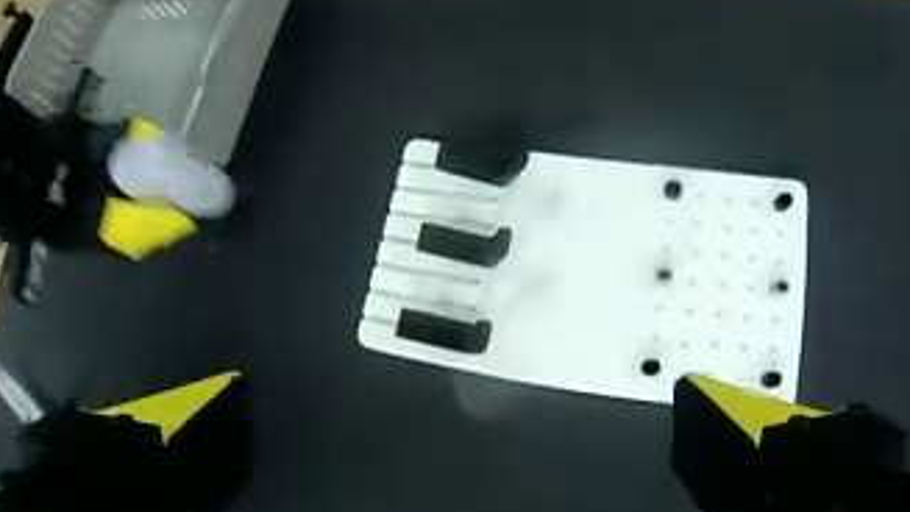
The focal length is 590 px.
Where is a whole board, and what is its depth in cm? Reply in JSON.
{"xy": [716, 285], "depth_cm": 35.9}
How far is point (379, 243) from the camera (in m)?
0.426
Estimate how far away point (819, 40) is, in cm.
41.3
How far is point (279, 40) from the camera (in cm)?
52.9
